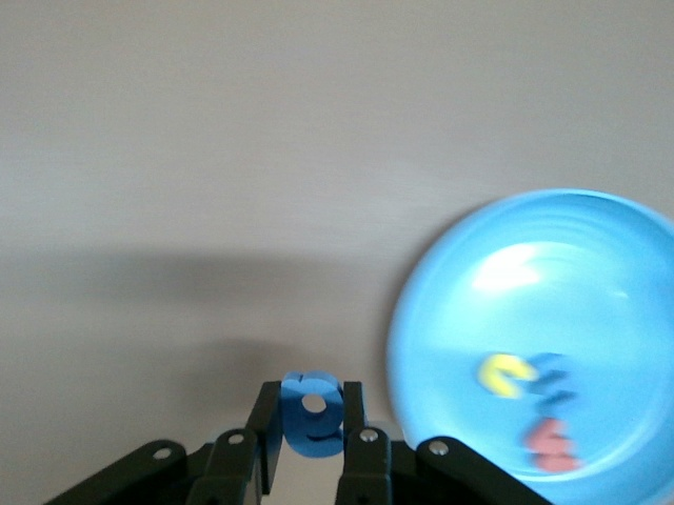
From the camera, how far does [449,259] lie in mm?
232

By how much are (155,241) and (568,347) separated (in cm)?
26.1

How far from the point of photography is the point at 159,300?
0.809 ft

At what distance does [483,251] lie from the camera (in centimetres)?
24.4

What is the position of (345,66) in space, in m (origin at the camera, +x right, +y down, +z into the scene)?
(0.004, -0.115, 0.248)

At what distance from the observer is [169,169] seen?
0.246 metres

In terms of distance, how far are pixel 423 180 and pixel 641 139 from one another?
5.58 inches

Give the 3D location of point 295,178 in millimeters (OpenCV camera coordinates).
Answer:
(-27, -46, 248)

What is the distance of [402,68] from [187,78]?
0.429 ft

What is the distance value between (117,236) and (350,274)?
143mm

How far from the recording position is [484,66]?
0.251m

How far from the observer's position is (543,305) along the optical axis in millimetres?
250

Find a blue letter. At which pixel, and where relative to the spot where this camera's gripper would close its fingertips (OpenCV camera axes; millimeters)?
(313, 416), offset (1, -1, -16)

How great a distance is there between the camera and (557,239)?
0.247 meters

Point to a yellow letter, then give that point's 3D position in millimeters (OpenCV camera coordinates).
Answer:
[493,368], at (93, 69, 245)

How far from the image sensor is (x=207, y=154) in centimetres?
24.6
